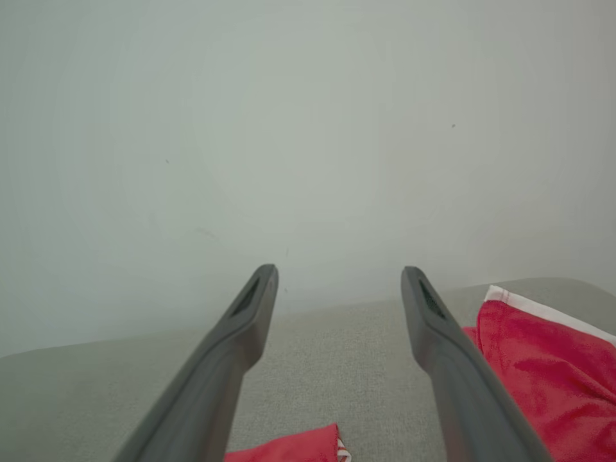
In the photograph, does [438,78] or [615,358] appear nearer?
[615,358]

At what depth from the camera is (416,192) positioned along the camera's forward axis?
0.627 meters

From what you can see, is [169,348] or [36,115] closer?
[169,348]

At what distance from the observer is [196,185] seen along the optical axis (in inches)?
27.79

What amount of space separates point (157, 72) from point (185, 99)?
6.7 cm

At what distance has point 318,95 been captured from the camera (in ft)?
2.000

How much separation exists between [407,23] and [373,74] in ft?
0.310

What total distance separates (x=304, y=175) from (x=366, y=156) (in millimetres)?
130

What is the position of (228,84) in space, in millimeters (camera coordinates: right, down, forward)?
(-147, -272, 634)

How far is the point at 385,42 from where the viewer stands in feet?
1.845

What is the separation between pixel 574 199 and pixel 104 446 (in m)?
0.824

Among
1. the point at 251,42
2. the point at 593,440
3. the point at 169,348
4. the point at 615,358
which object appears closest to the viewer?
the point at 593,440

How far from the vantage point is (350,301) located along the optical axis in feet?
2.400

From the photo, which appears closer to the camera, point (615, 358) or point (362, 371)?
point (615, 358)

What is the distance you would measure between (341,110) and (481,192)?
0.315 metres

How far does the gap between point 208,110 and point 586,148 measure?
0.717 meters

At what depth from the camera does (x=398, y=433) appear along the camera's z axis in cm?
24.3

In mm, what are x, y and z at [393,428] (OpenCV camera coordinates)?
(71, 165, 249)

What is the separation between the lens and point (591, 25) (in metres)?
0.488

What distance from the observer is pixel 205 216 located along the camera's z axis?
724 mm

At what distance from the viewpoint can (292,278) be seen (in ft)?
2.411

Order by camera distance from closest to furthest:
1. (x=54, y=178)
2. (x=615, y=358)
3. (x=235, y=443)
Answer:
(x=615, y=358), (x=235, y=443), (x=54, y=178)

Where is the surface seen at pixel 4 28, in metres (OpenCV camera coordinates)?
(-0.585, -0.390, 0.672)
